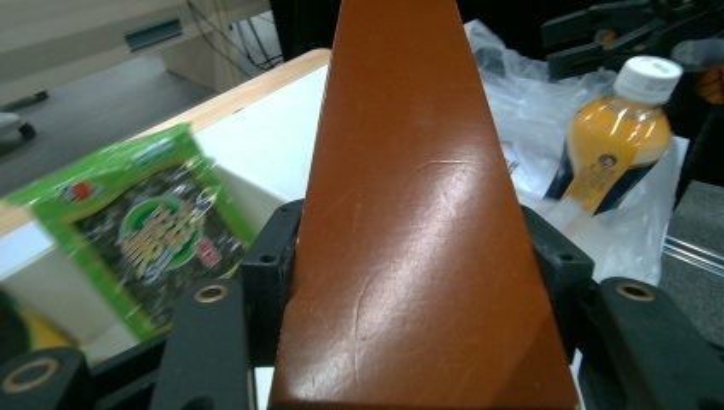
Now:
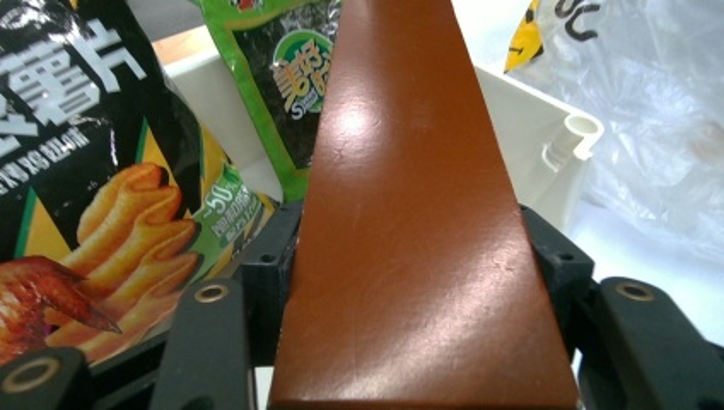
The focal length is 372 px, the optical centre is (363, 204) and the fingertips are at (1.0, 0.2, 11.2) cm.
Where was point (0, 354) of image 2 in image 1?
out of view
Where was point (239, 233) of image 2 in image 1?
out of view
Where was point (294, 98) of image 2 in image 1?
[147, 263]
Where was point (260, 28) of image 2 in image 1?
[103, 210]
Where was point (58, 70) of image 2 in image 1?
out of view
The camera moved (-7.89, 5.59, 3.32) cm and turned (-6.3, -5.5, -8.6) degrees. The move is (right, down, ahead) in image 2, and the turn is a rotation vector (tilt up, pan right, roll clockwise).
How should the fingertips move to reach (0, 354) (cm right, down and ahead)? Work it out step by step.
Match in image 1: out of view, so can't triangulate
Depth by eye ~ 12.7 cm
Right of the camera = (x - centre x) * depth / focal length = (0 - 363) * 12.7 / 372 = -12.4 cm
Down from the camera = (y - centre y) * depth / focal length = (354 - 204) * 12.7 / 372 = 5.1 cm
Offset = (right, down, depth) - fingertips = (-12.4, 5.1, 12.7) - (1.0, 0.2, 11.2) = (-13.4, 4.9, 1.5) cm
Would the fingertips close on that exact spot? no
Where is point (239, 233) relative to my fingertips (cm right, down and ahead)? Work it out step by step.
Match in image 1: out of view, so can't triangulate
Depth by eye ~ 19.3 cm
Right of the camera = (x - centre x) * depth / focal length = (239 - 363) * 19.3 / 372 = -6.4 cm
Down from the camera = (y - centre y) * depth / focal length = (233 - 204) * 19.3 / 372 = 1.5 cm
Offset = (right, down, depth) - fingertips = (-6.4, 1.5, 19.3) - (1.0, 0.2, 11.2) = (-7.4, 1.3, 8.1) cm
Would the fingertips close on that exact spot? no
